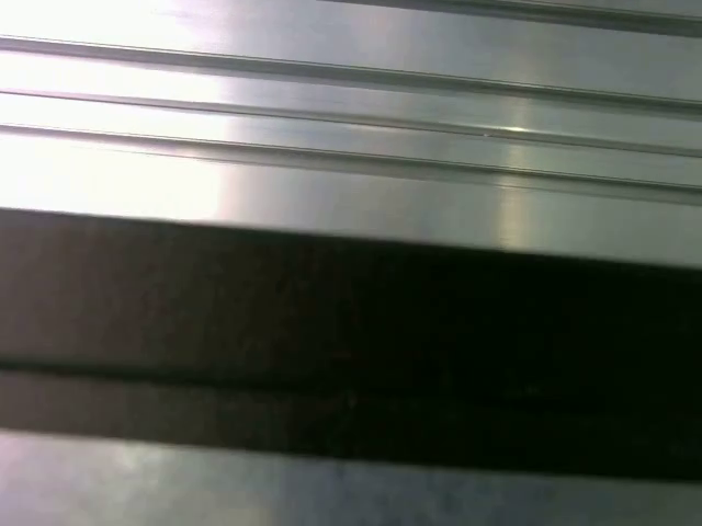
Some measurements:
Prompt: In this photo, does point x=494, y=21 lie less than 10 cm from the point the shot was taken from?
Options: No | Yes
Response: No

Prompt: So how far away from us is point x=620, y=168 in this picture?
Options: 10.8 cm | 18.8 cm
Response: 18.8 cm

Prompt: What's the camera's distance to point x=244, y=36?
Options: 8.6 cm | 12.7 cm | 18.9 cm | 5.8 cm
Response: 18.9 cm

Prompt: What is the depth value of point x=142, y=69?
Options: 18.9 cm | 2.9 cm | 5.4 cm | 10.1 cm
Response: 18.9 cm

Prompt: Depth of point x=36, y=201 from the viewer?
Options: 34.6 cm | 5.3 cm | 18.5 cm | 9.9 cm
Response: 18.5 cm

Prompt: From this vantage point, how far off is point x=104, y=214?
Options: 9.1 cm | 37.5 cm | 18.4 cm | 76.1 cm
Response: 18.4 cm

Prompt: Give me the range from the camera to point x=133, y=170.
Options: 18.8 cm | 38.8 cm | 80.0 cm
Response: 18.8 cm

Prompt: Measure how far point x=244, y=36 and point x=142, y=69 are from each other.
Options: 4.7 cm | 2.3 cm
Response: 4.7 cm

